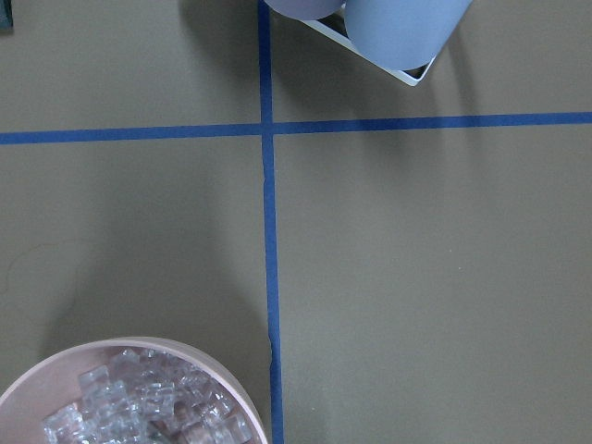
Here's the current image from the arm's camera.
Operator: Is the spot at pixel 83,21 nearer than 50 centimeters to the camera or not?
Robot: Yes
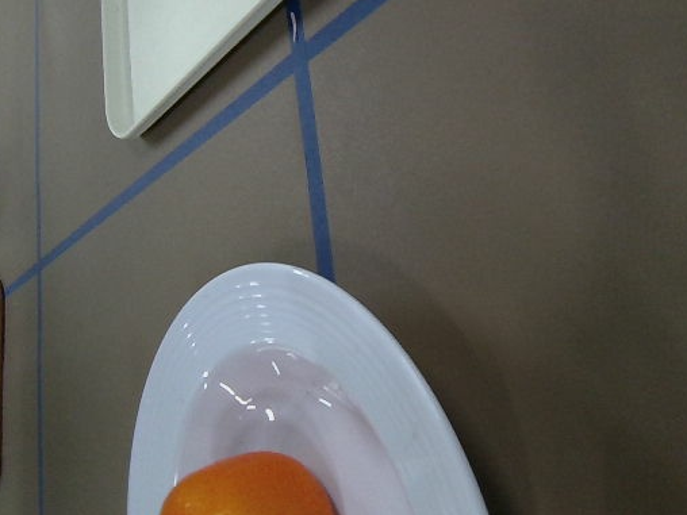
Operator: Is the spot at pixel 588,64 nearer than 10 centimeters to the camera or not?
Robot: No
